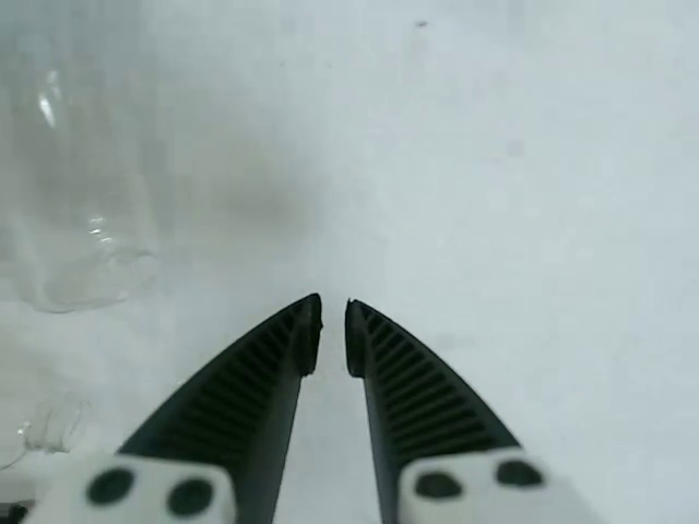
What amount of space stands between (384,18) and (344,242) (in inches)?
2.59

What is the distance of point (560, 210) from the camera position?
15.2 cm

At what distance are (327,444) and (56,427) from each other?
0.362 ft

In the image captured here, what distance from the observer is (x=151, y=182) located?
0.153 metres

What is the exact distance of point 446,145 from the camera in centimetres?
14.4

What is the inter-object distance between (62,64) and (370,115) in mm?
88

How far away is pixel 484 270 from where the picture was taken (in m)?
0.161

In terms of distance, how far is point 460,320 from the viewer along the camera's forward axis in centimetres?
17.0

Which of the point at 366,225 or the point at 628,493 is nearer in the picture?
the point at 366,225

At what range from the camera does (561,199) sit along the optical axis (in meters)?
0.150

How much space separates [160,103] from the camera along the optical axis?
143 millimetres

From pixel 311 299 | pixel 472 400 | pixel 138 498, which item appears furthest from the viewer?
pixel 311 299

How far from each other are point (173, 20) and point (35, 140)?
5.8 cm

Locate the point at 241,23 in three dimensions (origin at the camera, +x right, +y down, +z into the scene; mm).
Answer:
(-31, -64, 132)

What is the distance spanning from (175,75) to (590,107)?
117 millimetres

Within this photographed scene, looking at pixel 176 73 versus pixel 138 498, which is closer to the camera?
pixel 138 498

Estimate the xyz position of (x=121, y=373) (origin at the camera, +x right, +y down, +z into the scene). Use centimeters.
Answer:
(-8.9, 4.2, 18.7)

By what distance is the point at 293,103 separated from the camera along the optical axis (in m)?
0.141

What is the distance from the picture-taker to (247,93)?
140 millimetres

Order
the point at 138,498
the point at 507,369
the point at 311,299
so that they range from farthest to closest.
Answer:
the point at 507,369, the point at 311,299, the point at 138,498

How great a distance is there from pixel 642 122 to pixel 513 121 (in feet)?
0.118

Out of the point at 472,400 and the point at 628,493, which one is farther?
the point at 628,493

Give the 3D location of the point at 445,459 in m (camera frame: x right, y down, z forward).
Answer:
(0.014, 0.032, 0.080)
